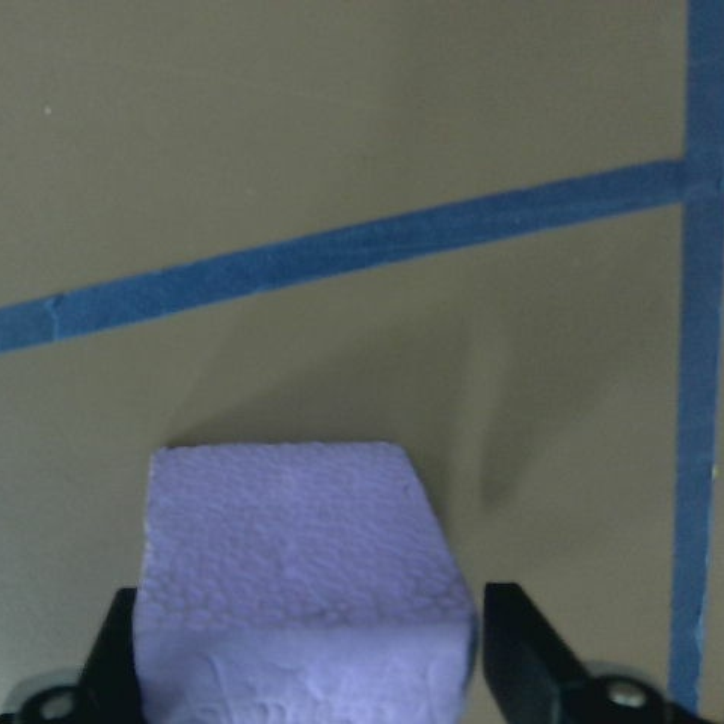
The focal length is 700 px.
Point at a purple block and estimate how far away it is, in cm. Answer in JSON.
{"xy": [302, 566], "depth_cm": 12.3}
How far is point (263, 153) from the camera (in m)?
0.142
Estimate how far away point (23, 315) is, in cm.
15.2
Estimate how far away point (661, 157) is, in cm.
14.8
